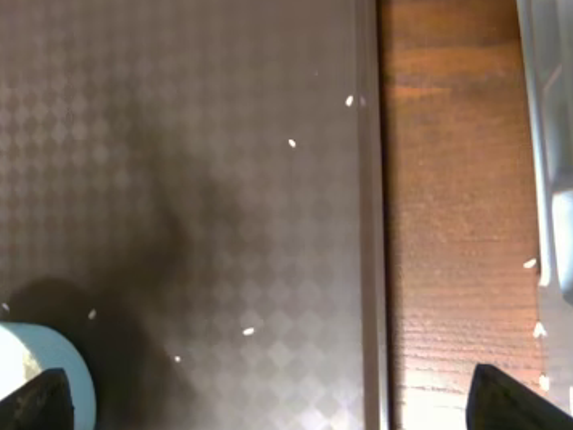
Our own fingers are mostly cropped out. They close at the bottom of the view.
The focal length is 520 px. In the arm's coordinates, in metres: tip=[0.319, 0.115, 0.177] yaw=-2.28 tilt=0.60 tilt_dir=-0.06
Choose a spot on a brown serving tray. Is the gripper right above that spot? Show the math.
Brown serving tray: pixel (174, 164)
Going straight down, the gripper lands at: (415, 303)
Gap right in the image ~ -0.143 m
Gap up in the image ~ 0.078 m
Image right, in the arm's axes = (cos(yaw), sin(yaw)) = (cos(-2.28), sin(-2.28)) = (-0.651, -0.759)
Image up, in the arm's axes = (-sin(yaw), cos(yaw)) = (0.759, -0.651)
Move = gap right * image right + gap up * image up = -0.143 * (-0.651, -0.759) + 0.078 * (0.759, -0.651) = (0.152, 0.058) m
Target = tip + move = (0.319, 0.115) + (0.152, 0.058) = (0.471, 0.173) m
Length of the move = sqrt(0.152**2 + 0.058**2) = 0.163 m
Lined up (within 0.02 m)? 0.163 >= 0.02, so no
